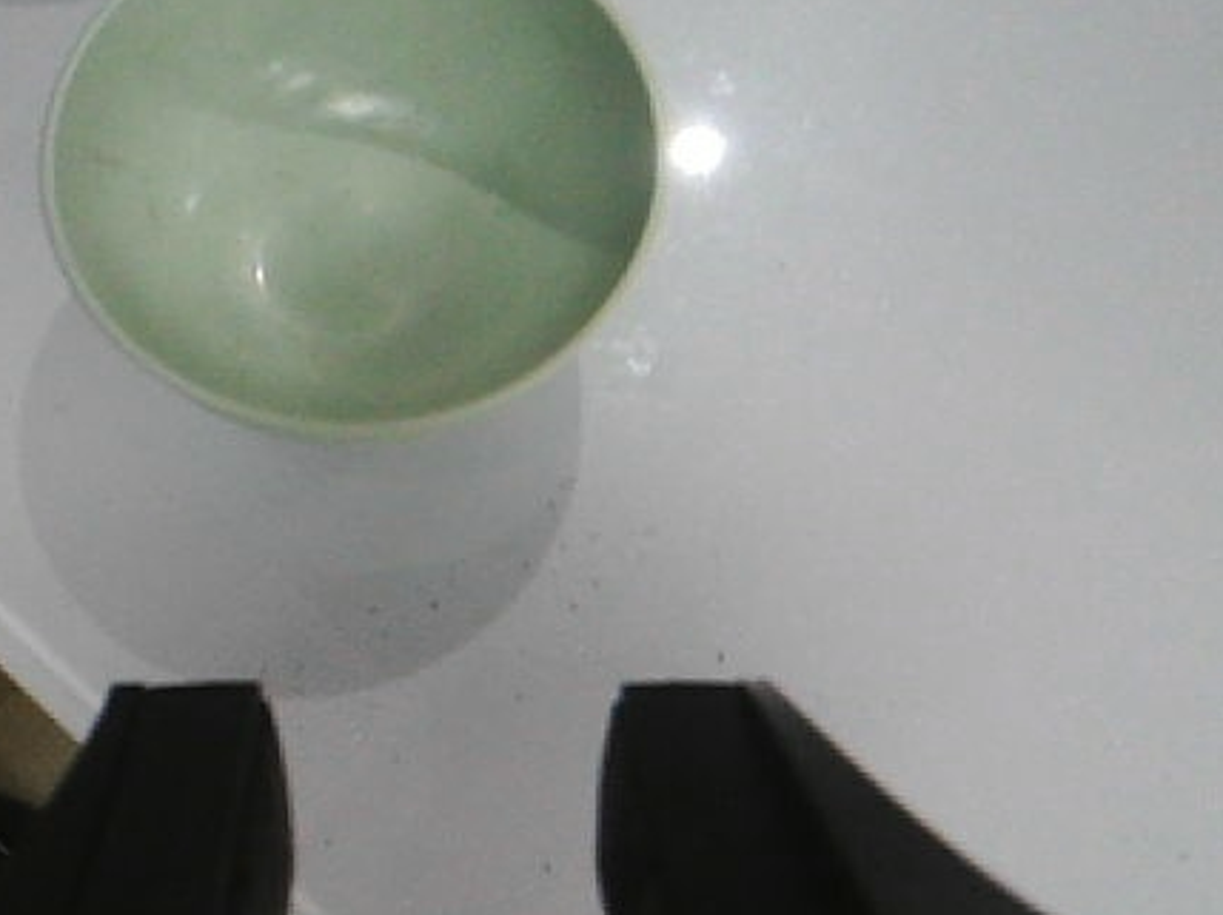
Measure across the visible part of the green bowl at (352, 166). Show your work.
Real size ≈ 12.7 cm
Edge pixels: (47, 168), (654, 168)
Apparent size = 654 - 47 = 607 px
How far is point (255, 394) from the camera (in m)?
0.31
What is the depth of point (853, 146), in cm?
36.9
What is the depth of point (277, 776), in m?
0.11
